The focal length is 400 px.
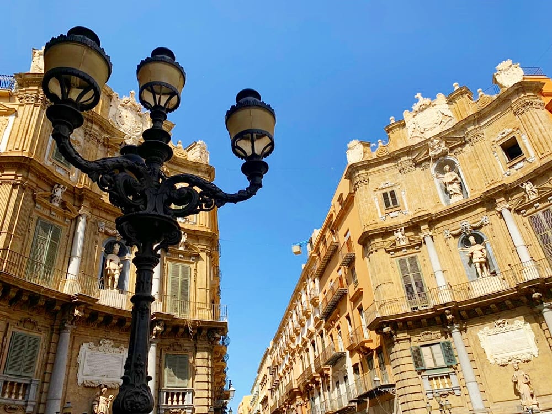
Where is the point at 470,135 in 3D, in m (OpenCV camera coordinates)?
(10.45, -3.85, 21.55)

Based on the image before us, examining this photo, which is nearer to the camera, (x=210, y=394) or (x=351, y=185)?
(x=210, y=394)

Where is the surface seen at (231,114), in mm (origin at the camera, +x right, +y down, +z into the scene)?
(-616, -1281, 5543)

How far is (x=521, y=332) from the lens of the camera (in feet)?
56.2

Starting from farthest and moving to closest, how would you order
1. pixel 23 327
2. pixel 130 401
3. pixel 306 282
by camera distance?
pixel 306 282 > pixel 23 327 > pixel 130 401

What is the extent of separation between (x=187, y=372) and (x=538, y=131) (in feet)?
62.1

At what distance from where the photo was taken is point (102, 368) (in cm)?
1458

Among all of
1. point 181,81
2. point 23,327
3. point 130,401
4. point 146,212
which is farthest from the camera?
point 23,327

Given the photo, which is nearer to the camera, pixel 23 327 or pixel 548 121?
pixel 23 327

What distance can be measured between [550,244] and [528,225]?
1.28m

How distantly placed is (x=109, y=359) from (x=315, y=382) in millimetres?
19443

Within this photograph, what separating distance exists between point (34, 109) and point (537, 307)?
22.4 meters

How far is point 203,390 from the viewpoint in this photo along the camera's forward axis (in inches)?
633

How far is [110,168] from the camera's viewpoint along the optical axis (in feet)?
14.5

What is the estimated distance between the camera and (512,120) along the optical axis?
20.0 meters

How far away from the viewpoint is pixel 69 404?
1310 cm

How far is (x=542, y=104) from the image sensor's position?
19.3 m

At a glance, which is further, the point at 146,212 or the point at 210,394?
the point at 210,394

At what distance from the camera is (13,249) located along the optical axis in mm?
13469

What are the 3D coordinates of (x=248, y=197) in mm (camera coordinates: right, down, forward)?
(-372, -121, 5336)

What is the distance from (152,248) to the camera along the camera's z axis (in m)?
4.41

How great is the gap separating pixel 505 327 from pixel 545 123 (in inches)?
379

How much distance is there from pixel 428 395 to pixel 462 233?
799 cm
